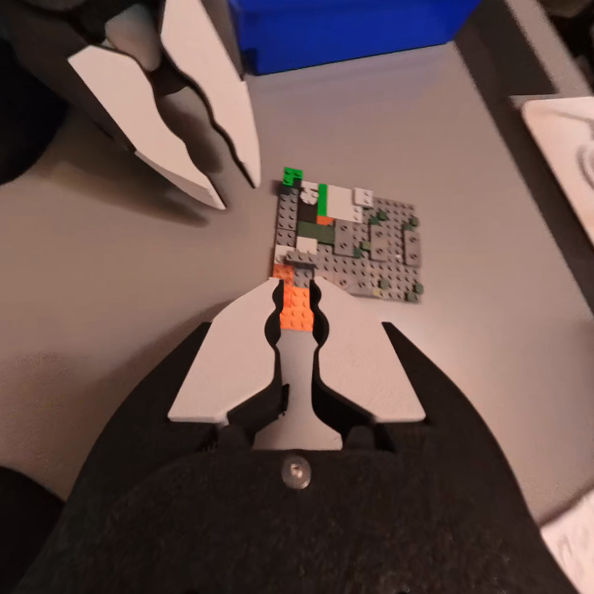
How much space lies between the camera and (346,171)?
0.772 feet

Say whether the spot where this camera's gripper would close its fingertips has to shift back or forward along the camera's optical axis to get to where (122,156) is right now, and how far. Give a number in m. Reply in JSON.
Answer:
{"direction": "forward", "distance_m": 0.053}

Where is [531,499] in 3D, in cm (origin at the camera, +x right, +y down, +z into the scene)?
(18.1, 15.6, 19.3)

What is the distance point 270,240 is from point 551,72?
47.3 cm

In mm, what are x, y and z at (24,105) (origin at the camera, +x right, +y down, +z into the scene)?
(-191, -134, 175)

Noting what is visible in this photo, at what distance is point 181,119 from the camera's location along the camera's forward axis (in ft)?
0.706

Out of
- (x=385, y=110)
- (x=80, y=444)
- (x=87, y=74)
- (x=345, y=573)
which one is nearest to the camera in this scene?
(x=345, y=573)

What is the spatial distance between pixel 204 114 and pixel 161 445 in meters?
0.260

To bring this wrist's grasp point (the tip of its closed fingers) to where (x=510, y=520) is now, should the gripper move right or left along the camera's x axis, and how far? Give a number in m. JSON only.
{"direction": "right", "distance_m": 0.040}

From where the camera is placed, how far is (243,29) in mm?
200

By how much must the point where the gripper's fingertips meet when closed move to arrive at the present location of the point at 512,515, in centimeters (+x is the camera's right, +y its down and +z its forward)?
(4.0, 5.0, -9.7)

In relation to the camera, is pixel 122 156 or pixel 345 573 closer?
pixel 345 573

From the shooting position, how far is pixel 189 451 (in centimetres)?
5.6

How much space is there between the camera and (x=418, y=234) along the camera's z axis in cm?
22.4

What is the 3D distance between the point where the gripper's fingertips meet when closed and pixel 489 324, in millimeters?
194

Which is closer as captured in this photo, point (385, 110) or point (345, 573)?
point (345, 573)

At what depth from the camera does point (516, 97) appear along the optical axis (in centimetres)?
31.3

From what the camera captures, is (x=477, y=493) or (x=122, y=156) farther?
(x=122, y=156)

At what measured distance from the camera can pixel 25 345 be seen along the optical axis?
0.511 ft

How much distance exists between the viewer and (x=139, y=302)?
17.4 cm

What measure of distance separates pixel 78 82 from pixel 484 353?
0.321 meters

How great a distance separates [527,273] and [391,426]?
0.282 metres

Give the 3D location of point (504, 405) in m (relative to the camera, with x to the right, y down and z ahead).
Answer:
(0.173, 0.090, 0.208)

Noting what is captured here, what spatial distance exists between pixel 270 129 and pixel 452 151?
19.5 cm

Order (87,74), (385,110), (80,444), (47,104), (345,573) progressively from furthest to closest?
(385,110) → (47,104) → (80,444) → (87,74) → (345,573)

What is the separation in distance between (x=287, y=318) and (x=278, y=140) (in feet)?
0.543

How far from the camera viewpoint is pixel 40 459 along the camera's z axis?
5.67 inches
